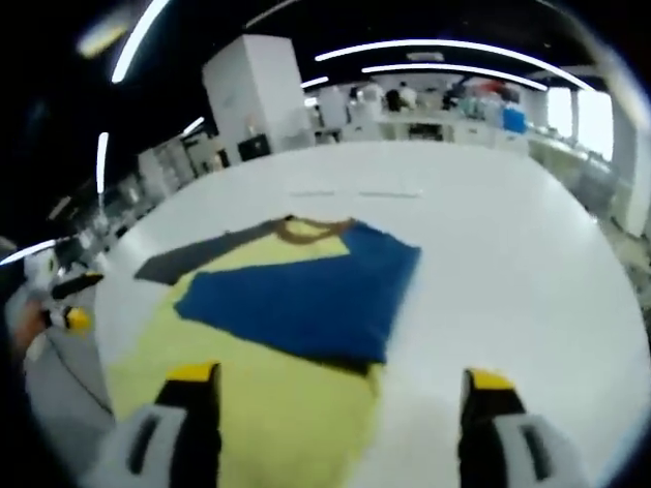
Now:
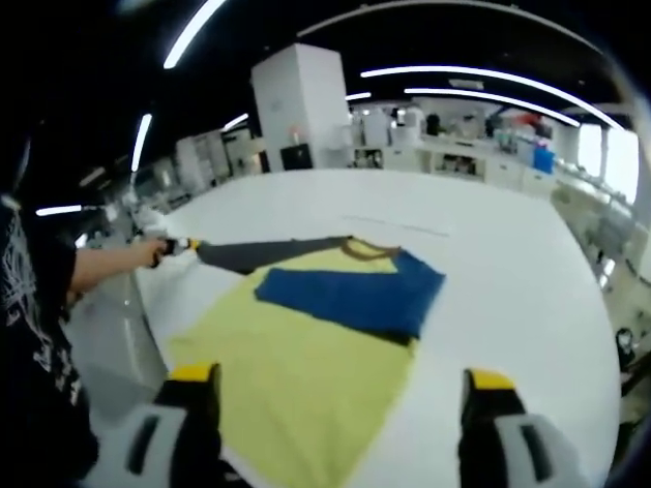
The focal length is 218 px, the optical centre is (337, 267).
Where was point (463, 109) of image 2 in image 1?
[424, 82]
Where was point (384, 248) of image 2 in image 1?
[330, 224]
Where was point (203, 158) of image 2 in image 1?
[167, 168]
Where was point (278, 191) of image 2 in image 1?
[230, 184]
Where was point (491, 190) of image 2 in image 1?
[461, 148]
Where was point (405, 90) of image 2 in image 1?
[362, 70]
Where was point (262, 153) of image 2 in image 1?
[221, 151]
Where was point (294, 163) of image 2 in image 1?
[251, 155]
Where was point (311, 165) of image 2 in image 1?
[267, 154]
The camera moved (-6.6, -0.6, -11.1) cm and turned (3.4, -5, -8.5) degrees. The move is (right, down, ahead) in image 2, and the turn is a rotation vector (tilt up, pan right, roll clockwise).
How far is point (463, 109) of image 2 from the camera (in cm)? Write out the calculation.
Match in image 1: (424, 82)
Lens distortion: too large to triangulate
Estimated depth ≈ 412.5 cm
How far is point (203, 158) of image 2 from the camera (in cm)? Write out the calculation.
Match in image 1: (167, 168)
Lens distortion: too large to triangulate
Estimated depth ≈ 458.8 cm
